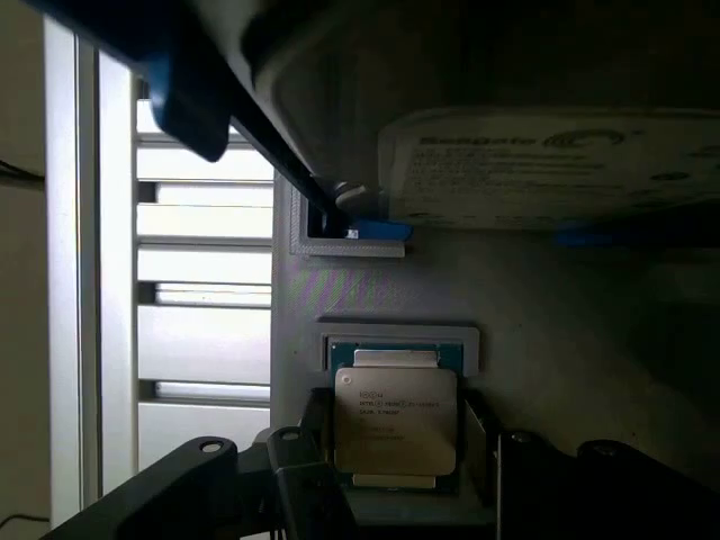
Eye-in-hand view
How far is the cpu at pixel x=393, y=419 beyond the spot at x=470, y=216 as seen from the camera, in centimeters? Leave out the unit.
2.9
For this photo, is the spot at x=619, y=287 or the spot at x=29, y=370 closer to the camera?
spot at x=619, y=287
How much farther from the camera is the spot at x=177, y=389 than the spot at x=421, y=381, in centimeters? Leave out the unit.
3.0
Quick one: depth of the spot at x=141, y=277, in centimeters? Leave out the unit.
17.3
